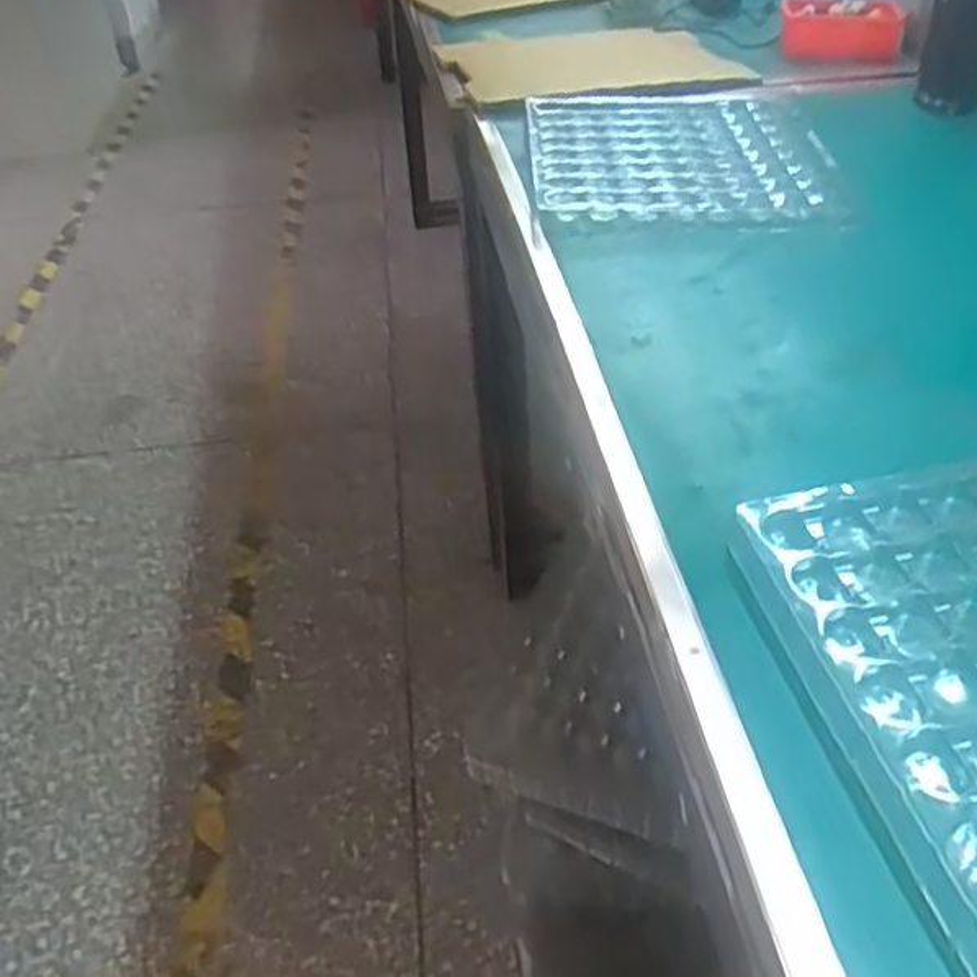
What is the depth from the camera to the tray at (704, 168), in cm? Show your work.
Edges: (527, 157), (833, 157)
Real span parallel to the image plane ≈ 30.9 cm
Apparent span = 833 − 527 = 306 px
Focal length ≈ 970 px
Depth = focal length × real span / apparent span = 970 × 30.9 / 306 = 98.0 cm
